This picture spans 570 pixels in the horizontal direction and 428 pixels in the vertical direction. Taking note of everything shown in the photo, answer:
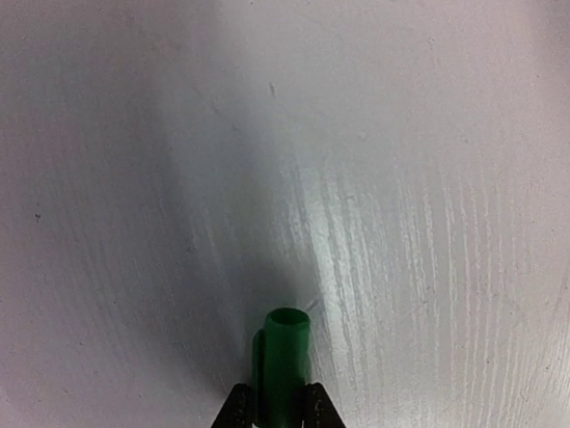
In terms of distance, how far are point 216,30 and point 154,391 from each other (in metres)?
0.10

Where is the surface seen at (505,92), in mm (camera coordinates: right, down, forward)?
(65, -36, 87)

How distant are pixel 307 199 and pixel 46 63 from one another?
0.246ft

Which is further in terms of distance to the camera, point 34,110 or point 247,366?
point 247,366

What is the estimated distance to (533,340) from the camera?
11.0cm

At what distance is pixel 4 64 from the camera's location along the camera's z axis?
0.219ft

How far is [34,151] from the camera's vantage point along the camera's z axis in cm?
7.3

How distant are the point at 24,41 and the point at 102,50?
24mm

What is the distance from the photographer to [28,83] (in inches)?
2.72

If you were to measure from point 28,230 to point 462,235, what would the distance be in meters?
0.12

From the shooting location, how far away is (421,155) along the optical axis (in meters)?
0.09

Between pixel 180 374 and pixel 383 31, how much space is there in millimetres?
107

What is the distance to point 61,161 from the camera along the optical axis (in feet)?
0.24

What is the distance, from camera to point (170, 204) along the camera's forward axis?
8.1cm

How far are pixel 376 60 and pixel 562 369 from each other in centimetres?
15.9

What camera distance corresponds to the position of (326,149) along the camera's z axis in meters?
0.08

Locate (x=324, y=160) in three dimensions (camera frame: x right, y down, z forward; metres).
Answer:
(0.009, -0.013, 0.084)

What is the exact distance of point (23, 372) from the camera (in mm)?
84

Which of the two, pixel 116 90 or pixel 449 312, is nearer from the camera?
pixel 116 90

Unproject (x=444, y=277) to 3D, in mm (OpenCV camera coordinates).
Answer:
(47, 19, 96)
